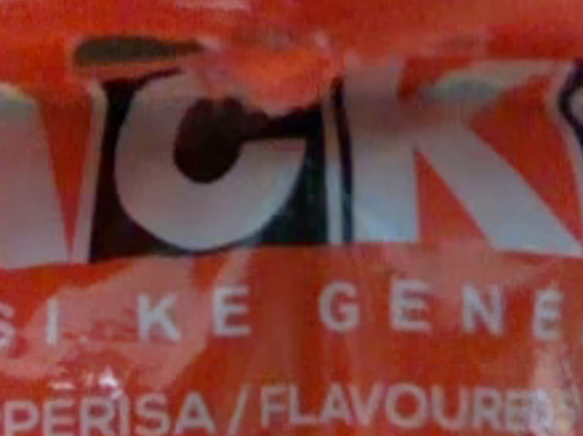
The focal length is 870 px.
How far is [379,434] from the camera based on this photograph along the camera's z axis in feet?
0.218

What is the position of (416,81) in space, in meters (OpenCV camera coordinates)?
(0.012, -0.013, 0.086)

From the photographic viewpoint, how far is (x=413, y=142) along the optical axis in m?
0.079

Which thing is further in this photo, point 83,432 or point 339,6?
point 339,6

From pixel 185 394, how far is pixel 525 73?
0.049 metres

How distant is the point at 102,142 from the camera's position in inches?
3.03

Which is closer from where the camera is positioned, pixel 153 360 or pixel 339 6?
pixel 153 360

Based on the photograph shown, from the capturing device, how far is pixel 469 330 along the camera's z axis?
0.235ft

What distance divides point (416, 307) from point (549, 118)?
0.025 m

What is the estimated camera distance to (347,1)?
9.2 cm

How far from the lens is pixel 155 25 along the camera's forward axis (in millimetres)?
90

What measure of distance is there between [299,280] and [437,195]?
0.016 m

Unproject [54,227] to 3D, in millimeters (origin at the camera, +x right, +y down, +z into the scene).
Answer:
(-20, 1, 72)

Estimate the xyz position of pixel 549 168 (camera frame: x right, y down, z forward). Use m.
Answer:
(0.023, -0.004, 0.079)

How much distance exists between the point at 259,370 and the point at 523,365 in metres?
0.023

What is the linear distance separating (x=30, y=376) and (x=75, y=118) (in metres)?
0.025

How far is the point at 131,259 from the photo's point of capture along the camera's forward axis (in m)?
0.070

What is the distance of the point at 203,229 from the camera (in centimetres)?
7.1

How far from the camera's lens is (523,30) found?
0.096 meters

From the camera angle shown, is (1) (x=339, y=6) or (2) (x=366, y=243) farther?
(1) (x=339, y=6)
